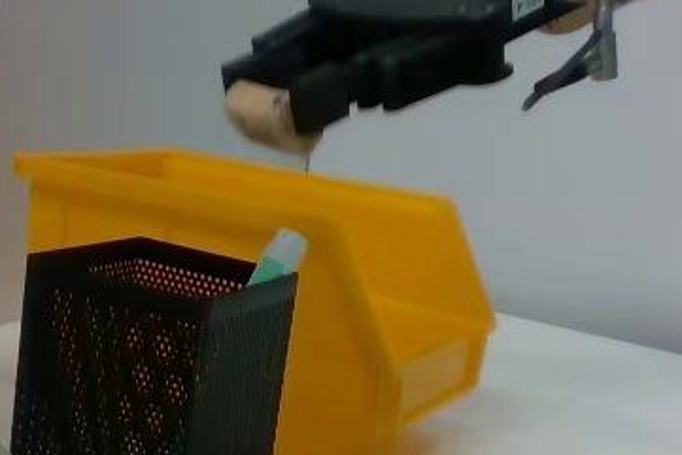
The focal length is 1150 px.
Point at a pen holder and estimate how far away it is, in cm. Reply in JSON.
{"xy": [153, 361], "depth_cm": 37.5}
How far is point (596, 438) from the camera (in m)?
0.631
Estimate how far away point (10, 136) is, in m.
0.692
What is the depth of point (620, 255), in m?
0.910
